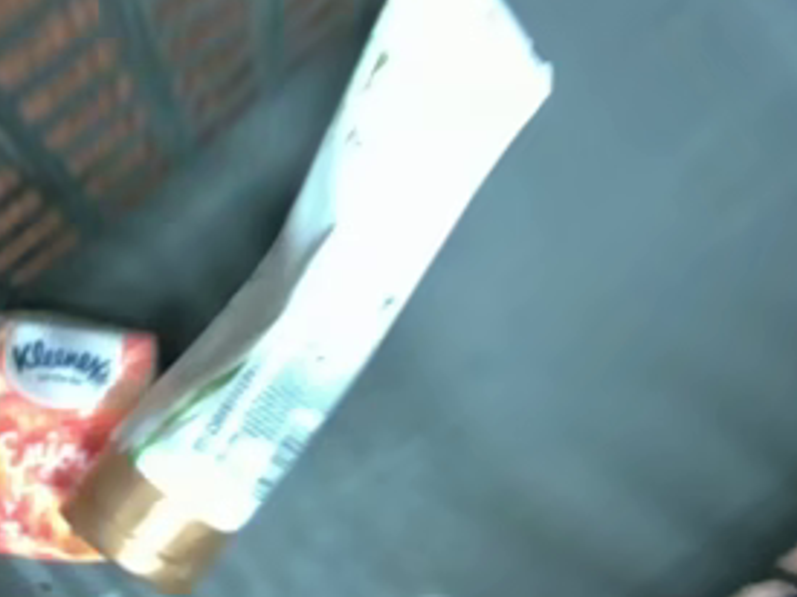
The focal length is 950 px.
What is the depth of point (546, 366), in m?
0.34
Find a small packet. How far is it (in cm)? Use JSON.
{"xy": [62, 369], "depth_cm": 29.8}
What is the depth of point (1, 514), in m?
0.30
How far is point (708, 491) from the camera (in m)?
0.34
